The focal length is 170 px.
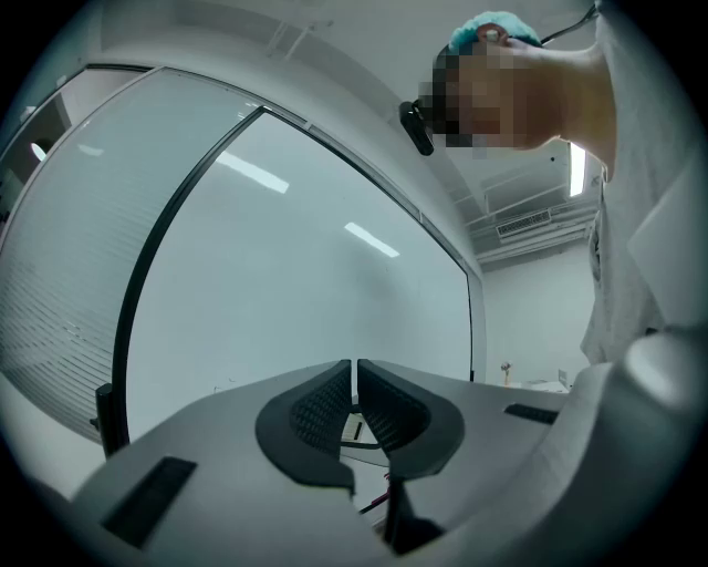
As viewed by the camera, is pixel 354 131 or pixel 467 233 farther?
pixel 467 233

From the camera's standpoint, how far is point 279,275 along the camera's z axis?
0.236 m

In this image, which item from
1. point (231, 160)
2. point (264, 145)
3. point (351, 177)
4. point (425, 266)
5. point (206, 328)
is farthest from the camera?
point (425, 266)

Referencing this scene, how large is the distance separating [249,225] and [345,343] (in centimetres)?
24.9

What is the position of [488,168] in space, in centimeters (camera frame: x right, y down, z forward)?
(178.3, -151.6, 161.5)

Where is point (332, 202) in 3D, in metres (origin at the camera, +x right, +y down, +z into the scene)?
(-0.047, -0.168, 0.328)

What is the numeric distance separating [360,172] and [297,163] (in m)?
0.191

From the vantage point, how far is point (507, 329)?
82.31 inches

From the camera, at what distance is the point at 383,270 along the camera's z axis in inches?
15.31

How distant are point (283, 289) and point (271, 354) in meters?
0.095

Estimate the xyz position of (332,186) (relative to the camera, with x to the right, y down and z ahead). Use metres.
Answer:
(-0.049, -0.210, 0.336)

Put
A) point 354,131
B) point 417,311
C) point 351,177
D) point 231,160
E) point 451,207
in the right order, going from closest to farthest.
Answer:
point 231,160, point 351,177, point 417,311, point 354,131, point 451,207

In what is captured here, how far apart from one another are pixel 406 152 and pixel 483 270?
2550 millimetres

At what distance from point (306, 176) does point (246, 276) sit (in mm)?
231

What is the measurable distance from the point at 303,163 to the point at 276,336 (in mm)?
333

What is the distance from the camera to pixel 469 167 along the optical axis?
1.685m

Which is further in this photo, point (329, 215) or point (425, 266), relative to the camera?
point (425, 266)

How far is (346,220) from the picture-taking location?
34.4 centimetres

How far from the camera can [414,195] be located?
1.330m

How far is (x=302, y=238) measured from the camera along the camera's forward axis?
271 mm

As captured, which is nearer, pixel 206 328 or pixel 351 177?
pixel 206 328

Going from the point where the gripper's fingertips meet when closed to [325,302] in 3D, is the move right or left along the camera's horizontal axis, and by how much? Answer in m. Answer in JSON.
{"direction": "left", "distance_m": 0.057}

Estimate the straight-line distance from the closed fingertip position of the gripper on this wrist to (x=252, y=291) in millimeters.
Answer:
182

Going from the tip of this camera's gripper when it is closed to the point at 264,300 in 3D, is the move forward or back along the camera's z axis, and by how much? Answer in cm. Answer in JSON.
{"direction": "forward", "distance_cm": 10.6}

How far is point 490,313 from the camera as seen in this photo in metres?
2.380

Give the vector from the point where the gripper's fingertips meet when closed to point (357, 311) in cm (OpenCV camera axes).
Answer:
(-0.2, 0.3, 20.8)

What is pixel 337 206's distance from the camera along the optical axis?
0.336m
